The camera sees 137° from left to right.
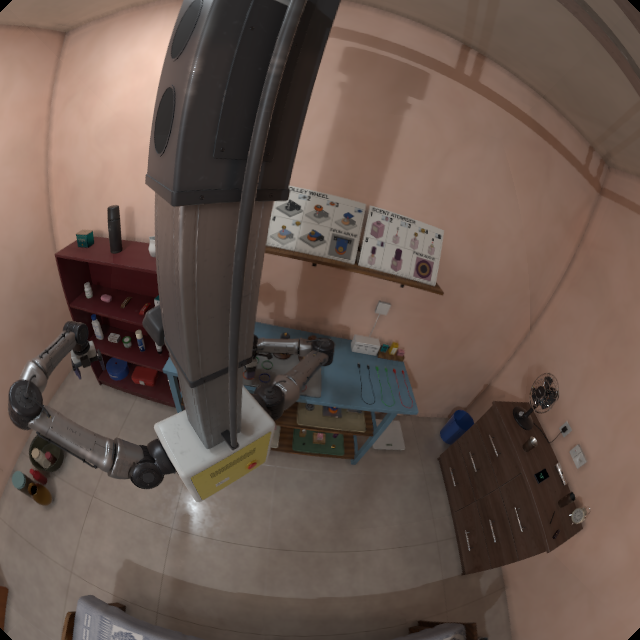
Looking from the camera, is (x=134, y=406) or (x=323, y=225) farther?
(x=134, y=406)

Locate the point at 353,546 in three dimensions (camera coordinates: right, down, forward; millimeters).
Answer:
(216, 1462, 1285)

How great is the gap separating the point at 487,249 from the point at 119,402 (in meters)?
2.836

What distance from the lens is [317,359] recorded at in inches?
42.06

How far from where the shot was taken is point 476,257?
4.563 feet

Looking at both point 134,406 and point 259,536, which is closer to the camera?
point 259,536

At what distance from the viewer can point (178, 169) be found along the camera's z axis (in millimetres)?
201

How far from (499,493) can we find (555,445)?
55.1cm

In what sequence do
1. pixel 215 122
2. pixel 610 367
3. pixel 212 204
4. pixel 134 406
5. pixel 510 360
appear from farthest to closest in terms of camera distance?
pixel 510 360
pixel 134 406
pixel 610 367
pixel 212 204
pixel 215 122

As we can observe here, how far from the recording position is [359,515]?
147.9 cm

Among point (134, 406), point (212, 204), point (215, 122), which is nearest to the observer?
point (215, 122)

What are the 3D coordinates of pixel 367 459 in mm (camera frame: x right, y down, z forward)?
(370, 1085, 1868)

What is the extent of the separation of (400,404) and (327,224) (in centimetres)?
101.5

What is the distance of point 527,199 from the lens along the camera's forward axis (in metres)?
1.143

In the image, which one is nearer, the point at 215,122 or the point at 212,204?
the point at 215,122

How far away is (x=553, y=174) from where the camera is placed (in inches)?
40.05

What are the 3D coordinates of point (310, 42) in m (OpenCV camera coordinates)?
(-0.011, -0.310, 0.183)

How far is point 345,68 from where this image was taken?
83.5cm

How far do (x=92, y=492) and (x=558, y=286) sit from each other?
3619mm

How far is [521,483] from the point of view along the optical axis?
104.3 centimetres

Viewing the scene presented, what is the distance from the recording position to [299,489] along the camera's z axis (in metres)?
1.566

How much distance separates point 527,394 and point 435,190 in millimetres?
1685

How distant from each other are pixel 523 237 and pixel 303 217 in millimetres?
1361
